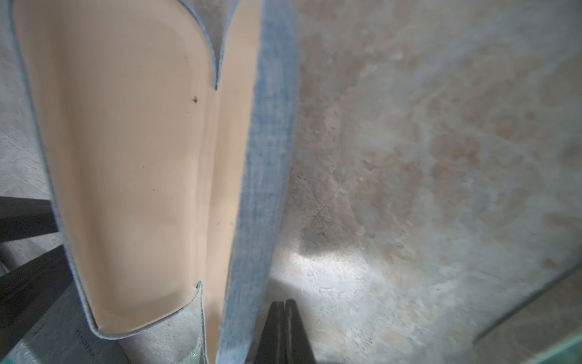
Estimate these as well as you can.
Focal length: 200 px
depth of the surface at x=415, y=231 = 9 cm
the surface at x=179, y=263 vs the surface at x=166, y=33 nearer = the surface at x=166, y=33
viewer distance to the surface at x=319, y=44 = 9 cm
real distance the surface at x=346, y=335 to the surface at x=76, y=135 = 16 cm
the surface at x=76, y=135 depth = 7 cm
